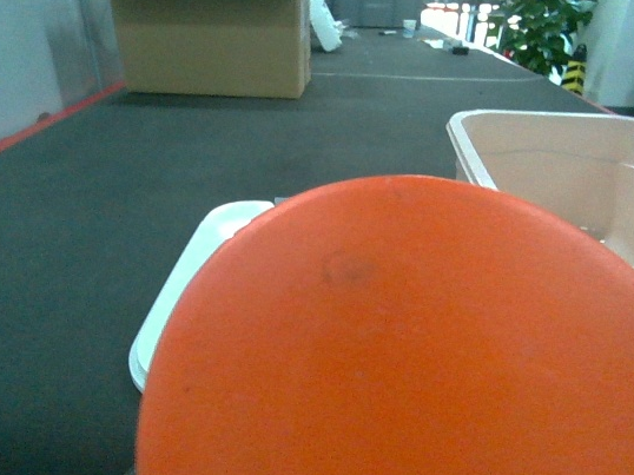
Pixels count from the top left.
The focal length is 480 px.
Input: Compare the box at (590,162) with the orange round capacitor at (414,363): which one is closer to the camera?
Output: orange round capacitor
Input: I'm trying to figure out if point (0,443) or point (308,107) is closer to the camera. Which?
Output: point (0,443)
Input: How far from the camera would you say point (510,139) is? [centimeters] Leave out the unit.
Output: 53.5
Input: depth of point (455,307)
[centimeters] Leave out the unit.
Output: 7.1
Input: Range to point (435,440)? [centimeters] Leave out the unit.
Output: 6.0
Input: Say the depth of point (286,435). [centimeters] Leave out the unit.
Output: 6.1
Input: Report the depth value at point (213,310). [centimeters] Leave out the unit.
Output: 7.3
